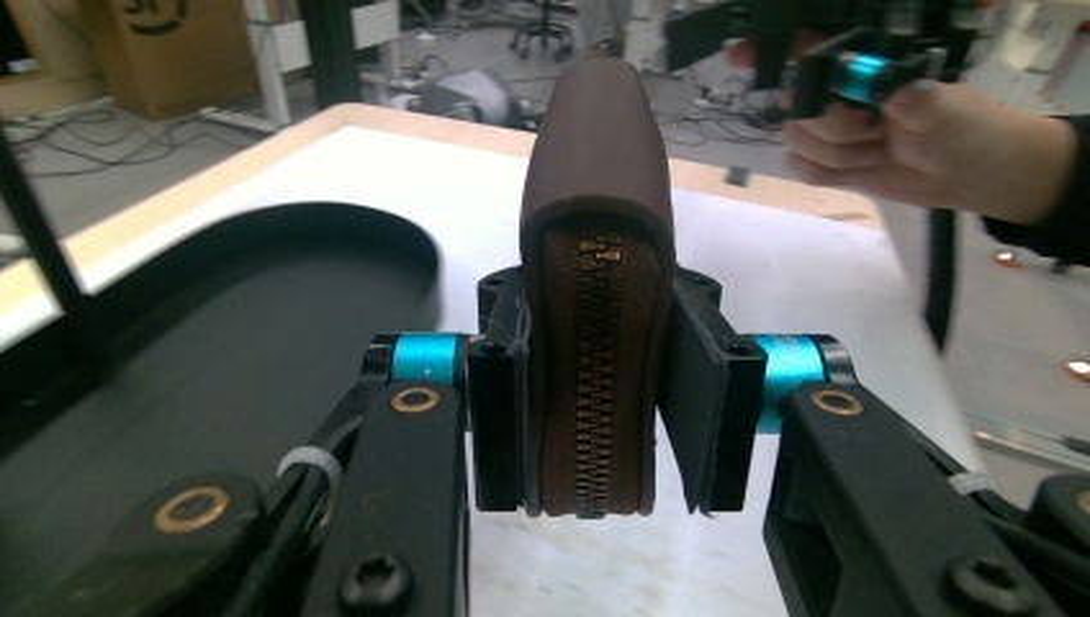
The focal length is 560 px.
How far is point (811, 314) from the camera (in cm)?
35.6
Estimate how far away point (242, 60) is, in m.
2.28
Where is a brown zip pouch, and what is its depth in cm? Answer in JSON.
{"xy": [595, 232], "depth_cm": 8.0}
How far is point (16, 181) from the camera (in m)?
0.21
